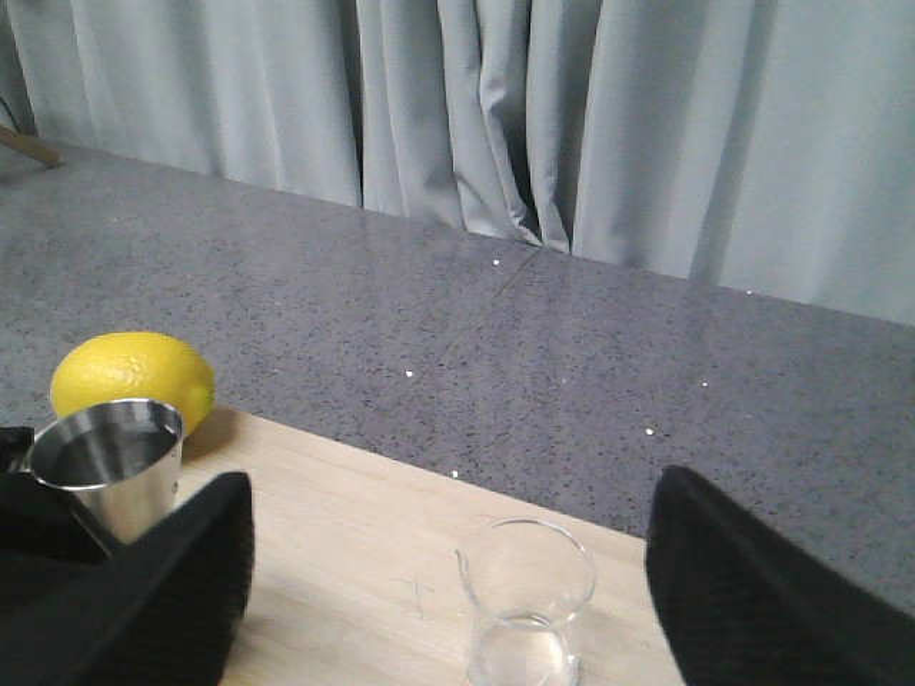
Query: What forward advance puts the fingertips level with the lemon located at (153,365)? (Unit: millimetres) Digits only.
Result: 232
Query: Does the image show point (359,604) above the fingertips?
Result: no
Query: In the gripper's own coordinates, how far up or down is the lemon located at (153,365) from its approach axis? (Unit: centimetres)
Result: 7.2 down
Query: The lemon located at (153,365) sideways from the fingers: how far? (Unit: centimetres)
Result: 15.4 left
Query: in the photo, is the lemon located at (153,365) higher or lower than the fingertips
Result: higher
